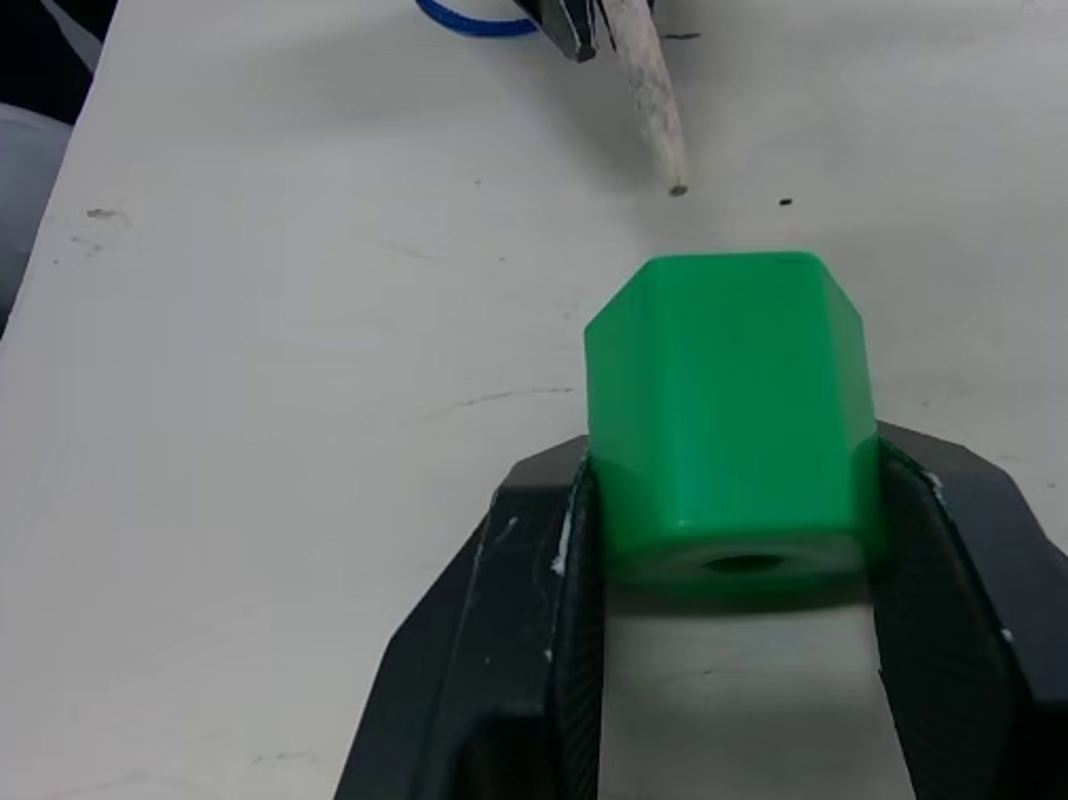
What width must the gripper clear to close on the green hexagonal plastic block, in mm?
The green hexagonal plastic block: about 30 millimeters.

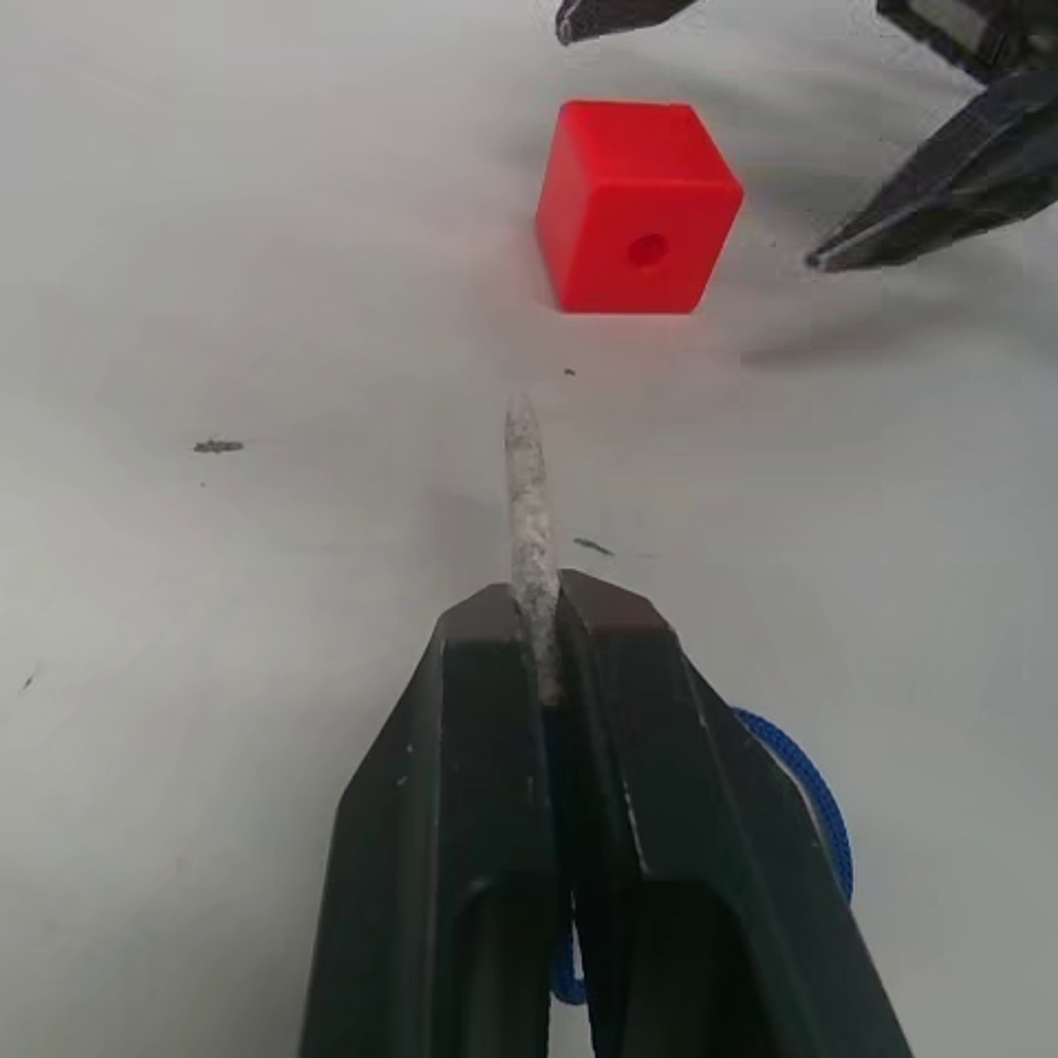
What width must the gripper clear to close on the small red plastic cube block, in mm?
The small red plastic cube block: about 42 millimeters.

